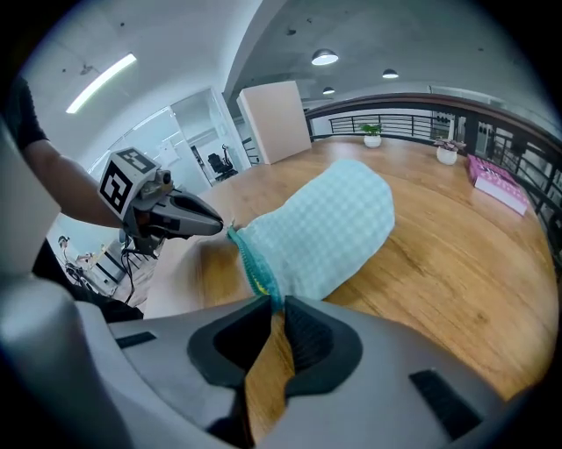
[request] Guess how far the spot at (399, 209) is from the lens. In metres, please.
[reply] 0.15 metres.
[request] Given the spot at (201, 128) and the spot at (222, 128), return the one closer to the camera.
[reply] The spot at (222, 128).
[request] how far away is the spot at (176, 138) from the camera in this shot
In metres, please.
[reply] 1.92 metres.
